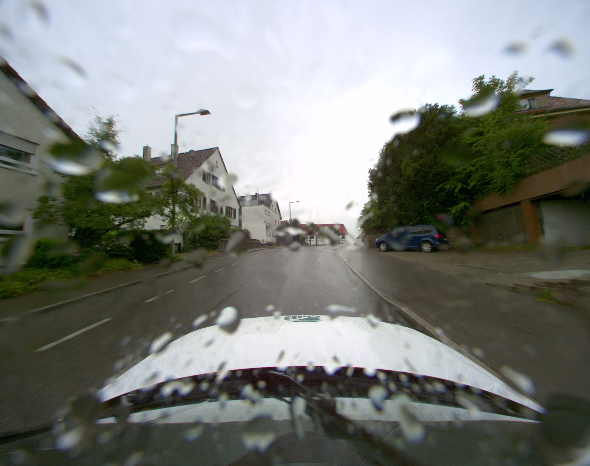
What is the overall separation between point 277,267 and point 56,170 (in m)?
8.72

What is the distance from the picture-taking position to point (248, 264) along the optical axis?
35.2 feet

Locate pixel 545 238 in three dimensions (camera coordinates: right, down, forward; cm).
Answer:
(1042, 27, 934)

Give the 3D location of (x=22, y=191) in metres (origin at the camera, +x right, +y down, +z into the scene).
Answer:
(-10.36, -1.48, 8.28)

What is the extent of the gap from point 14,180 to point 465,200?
20.6 m

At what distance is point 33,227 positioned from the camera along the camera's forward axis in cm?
855

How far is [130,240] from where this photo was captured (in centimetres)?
1108

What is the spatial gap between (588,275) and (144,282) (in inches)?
393

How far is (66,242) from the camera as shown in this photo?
658 cm

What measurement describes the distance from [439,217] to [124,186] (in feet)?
56.6

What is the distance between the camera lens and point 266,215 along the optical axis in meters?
37.2

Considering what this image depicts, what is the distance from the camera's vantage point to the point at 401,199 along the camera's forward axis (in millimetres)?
14924

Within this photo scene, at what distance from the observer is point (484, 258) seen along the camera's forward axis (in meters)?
8.69

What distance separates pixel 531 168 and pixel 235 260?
14.4 meters

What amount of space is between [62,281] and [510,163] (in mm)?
17491

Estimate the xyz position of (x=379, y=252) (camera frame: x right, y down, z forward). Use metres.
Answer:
(5.04, 1.30, 13.85)

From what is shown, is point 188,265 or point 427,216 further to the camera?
point 427,216

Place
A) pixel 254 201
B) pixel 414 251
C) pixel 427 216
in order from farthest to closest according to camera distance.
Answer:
1. pixel 254 201
2. pixel 427 216
3. pixel 414 251

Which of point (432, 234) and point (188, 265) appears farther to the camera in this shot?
point (432, 234)

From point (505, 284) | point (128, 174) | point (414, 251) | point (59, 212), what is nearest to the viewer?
point (505, 284)

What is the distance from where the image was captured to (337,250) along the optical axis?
18090 millimetres

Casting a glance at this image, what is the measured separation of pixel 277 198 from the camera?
156ft

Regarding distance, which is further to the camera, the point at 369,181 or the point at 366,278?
the point at 369,181
